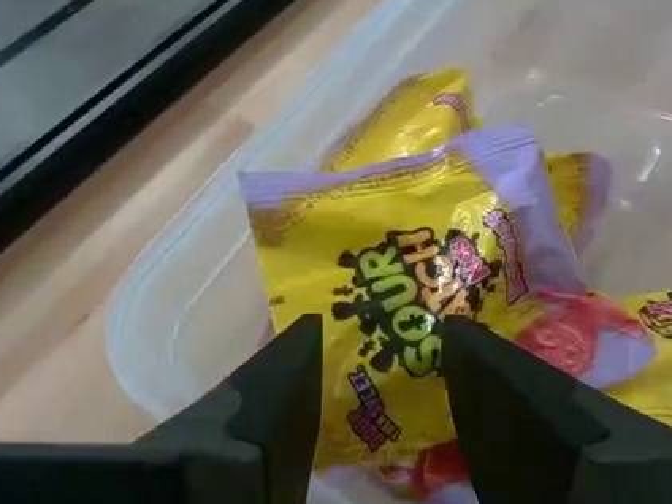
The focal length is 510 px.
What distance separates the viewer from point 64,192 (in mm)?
232

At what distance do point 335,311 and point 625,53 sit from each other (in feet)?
0.71

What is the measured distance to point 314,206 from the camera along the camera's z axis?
0.13 metres

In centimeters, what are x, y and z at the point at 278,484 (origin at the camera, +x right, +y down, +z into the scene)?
(-0.7, 2.9, 6.3)

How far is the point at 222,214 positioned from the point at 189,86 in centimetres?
8.9

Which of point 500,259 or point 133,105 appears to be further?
point 133,105

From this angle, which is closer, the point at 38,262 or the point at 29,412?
the point at 29,412

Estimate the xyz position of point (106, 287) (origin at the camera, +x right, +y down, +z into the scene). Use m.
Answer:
(-0.091, 0.014, 0.204)

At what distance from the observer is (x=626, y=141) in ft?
0.70

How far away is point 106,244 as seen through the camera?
215 millimetres

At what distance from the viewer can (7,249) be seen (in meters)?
0.22

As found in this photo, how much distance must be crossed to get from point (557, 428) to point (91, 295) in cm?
18.7

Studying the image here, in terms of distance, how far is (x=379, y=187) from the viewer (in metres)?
0.13

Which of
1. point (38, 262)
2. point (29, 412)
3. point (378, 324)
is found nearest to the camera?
point (378, 324)

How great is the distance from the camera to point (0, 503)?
36 millimetres

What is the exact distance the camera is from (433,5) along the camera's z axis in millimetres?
280

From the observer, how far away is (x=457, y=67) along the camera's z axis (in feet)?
0.82

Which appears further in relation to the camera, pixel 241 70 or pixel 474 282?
pixel 241 70

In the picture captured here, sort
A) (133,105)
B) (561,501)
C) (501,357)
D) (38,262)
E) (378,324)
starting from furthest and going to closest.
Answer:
(133,105) → (38,262) → (378,324) → (501,357) → (561,501)

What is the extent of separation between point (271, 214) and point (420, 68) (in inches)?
6.37

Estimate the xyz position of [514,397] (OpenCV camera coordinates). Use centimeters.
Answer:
(2.5, 2.1, 7.3)

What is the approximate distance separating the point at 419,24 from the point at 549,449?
0.26 m
